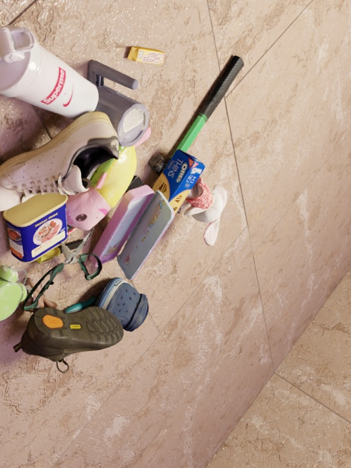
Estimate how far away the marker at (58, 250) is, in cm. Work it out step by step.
Opposite edges: (35, 260), (82, 240)
Physical size across the view ≈ 10.0 cm
Size in pixels = √((82 - 35)² + (260 - 240)²) = 51 px
Focal length ≈ 600 px
Depth = focal length × physical size / size in pixels = 600 × 10.0 / 51 = 117.6 cm
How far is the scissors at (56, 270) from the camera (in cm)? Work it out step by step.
Opposite edges: (22, 304), (101, 262)
Physical size across the view ≈ 17.4 cm
Size in pixels = √((101 - 22)² + (304 - 262)²) = 89 px
Depth = focal length × physical size / size in pixels = 600 × 17.4 / 89 = 117.3 cm
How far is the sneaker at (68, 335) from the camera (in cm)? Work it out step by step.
Opposite edges: (21, 337), (122, 337)
Physical size across the view ≈ 20.7 cm
Size in pixels = 122 - 21 = 101 px
Depth = focal length × physical size / size in pixels = 600 × 20.7 / 101 = 123.0 cm
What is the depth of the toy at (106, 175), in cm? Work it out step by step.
Opposite edges: (151, 133), (66, 220)
Physical size across the view ≈ 22.5 cm
Size in pixels = √((151 - 66)² + (220 - 133)²) = 122 px
Depth = focal length × physical size / size in pixels = 600 × 22.5 / 122 = 110.7 cm
